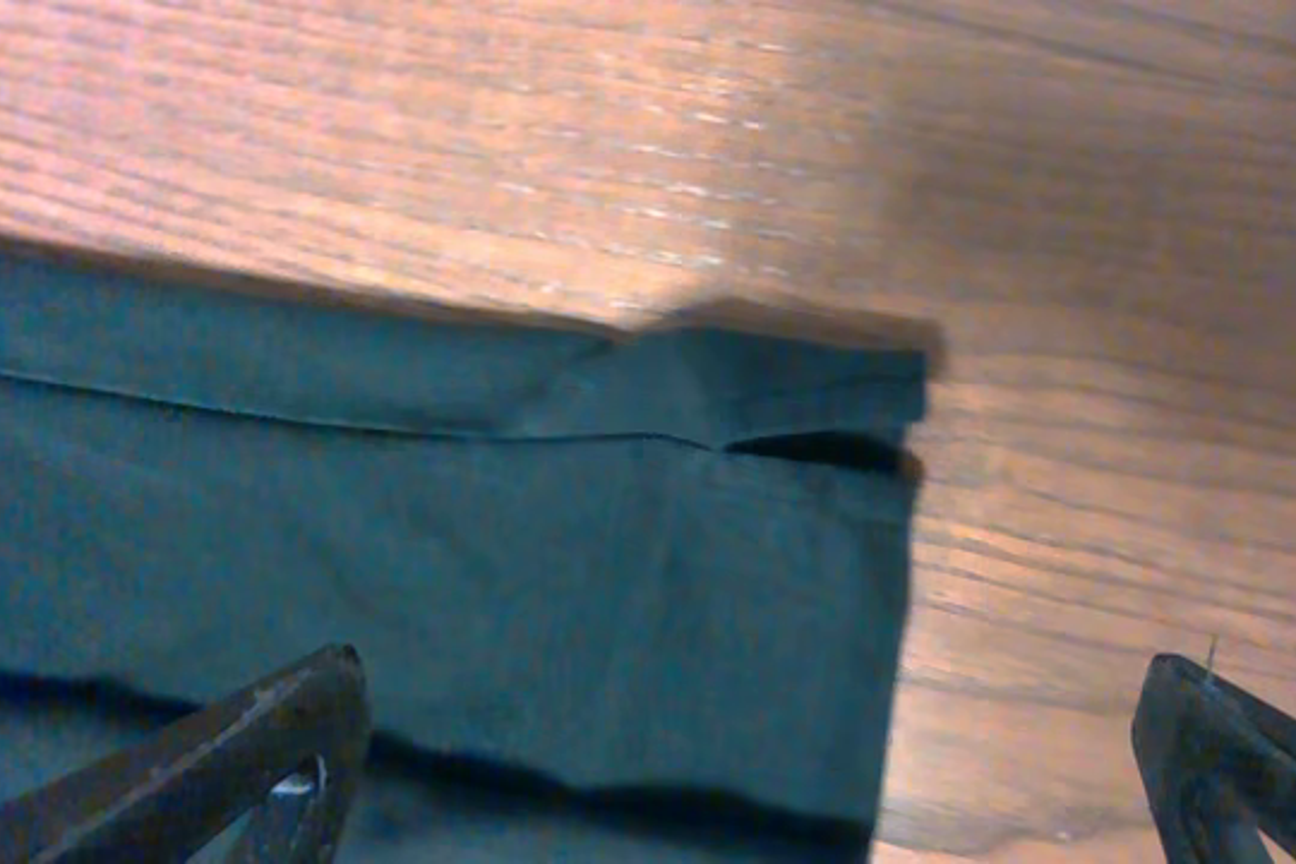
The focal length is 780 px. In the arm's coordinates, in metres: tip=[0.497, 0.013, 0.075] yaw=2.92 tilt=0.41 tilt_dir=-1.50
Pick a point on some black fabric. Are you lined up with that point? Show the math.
Black fabric: at (579, 517)
Going straight down, the gripper lands at: (797, 569)
Error right in the image ≈ -0.051 m
Error up in the image ≈ 0.010 m
Image right, in the arm's axes = (cos(yaw), sin(yaw)) = (cos(2.92), sin(2.92)) = (-0.976, 0.220)
Image up, in the arm's axes = (-sin(yaw), cos(yaw)) = (-0.220, -0.976)
Move = error right · image right + error up · image up = -0.051 · (-0.976, 0.220) + 0.010 · (-0.220, -0.976) = (0.048, -0.021) m
Goal = tip + move = (0.497, 0.013) + (0.048, -0.021) = (0.545, -0.008) m
Distance to move = √(0.048² + (-0.021)²) = 0.052 m
Lined up (within 0.02 m)? 0.052 ≥ 0.02, so no
